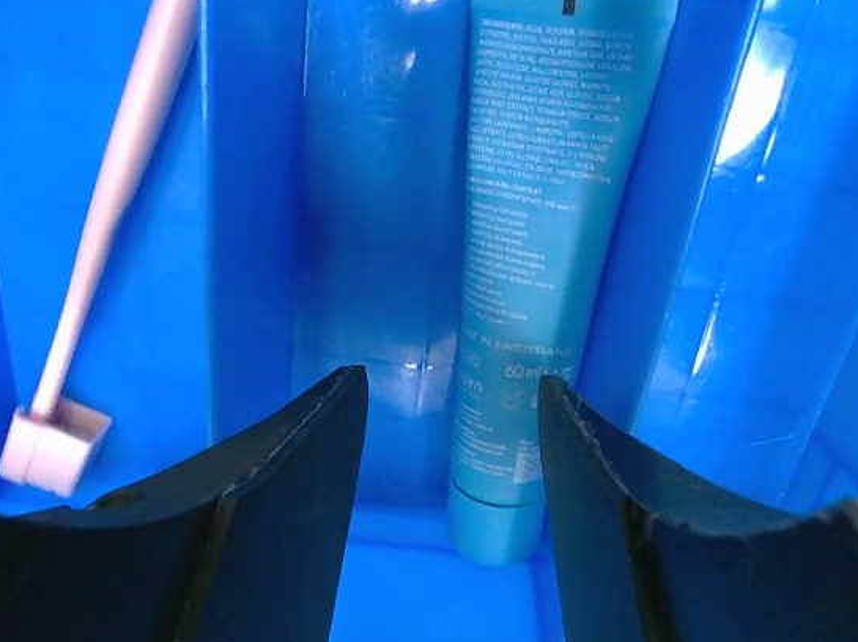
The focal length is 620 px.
> What distance is the brighter blue toothpaste tube at (x=565, y=54) from the robot's fingertips? (in cm) A rough figure will do. Just the number.
8
> From the jaws, how far left or right is the blue bin at (x=783, y=340)? (in cm) A rough figure will do. Just the number. Count right as positive.
10
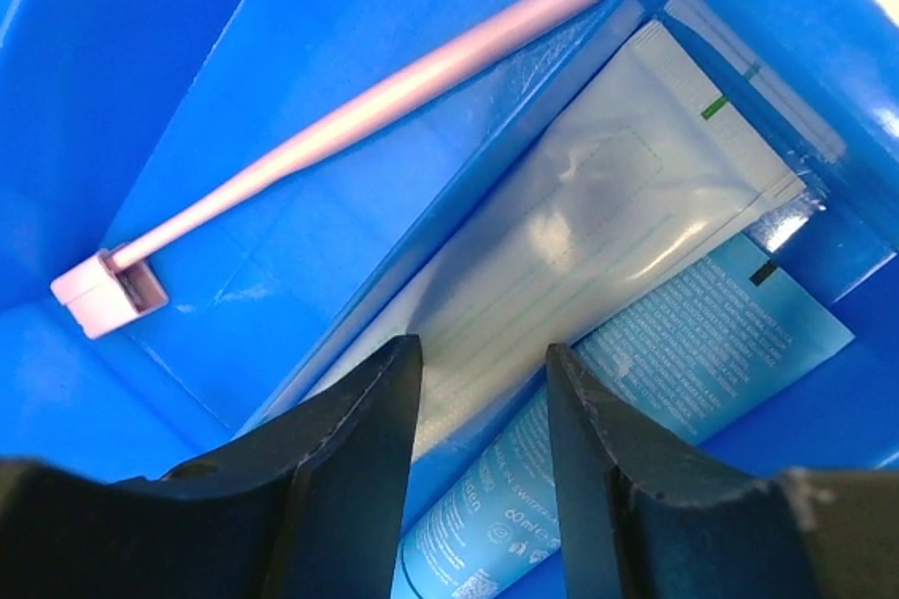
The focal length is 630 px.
> What distance is the pink toothbrush at (x=111, y=288) from the robot's fingertips? (in cm) A rough figure will do. Just the number.
12
> From the jaws, how far left or right is the blue bin at (x=178, y=30)? (in cm) A rough figure will do. Just the number. Use signs: + is right.
-8
